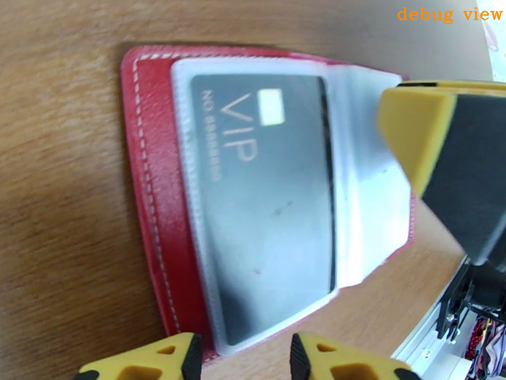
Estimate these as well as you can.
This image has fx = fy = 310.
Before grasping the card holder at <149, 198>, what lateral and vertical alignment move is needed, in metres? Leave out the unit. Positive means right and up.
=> -0.030, +0.044
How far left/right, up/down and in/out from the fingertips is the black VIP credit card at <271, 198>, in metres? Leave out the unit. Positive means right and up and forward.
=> +0.004, +0.034, +0.032
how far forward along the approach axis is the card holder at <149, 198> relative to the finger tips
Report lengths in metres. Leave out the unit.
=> 0.013
